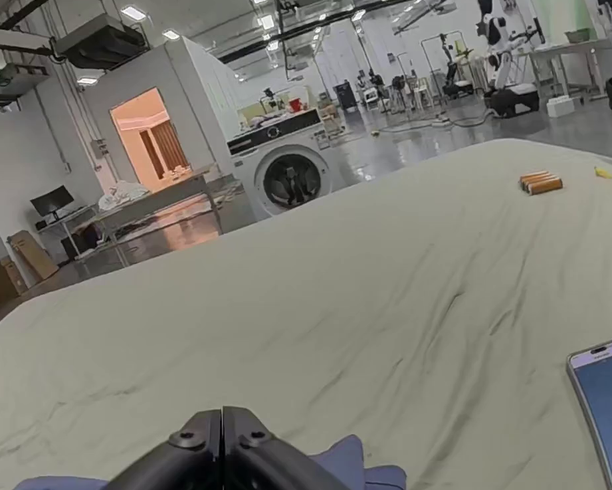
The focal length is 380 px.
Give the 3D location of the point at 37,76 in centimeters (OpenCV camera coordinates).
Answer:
(-464.0, -310.6, 513.7)

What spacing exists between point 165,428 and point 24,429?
0.292 meters

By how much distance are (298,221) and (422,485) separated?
0.840m

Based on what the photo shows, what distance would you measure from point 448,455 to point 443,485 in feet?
0.095

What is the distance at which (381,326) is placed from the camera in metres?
0.479

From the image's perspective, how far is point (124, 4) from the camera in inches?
279.52

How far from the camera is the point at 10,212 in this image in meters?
4.709

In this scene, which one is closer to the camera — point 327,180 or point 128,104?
point 327,180

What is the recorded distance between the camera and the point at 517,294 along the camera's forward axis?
0.431m

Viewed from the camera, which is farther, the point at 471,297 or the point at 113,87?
the point at 113,87

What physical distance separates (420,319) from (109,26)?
641.7 cm

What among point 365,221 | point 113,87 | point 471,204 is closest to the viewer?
point 471,204

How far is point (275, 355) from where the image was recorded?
1.610 feet

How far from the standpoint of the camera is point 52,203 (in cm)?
530.6

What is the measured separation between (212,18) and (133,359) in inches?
384.03

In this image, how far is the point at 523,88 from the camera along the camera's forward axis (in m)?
4.163

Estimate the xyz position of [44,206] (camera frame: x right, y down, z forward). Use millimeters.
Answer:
(-4239, -660, 5144)

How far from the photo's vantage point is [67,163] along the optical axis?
19.745 feet

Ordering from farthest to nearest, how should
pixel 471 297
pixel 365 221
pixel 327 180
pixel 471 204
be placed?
pixel 327 180 > pixel 365 221 > pixel 471 204 > pixel 471 297

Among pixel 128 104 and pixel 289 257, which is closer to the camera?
pixel 289 257

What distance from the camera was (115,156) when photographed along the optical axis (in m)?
6.815

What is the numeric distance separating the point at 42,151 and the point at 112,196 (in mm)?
5028

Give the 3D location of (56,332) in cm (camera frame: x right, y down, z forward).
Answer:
(-64.8, 23.7, 83.0)
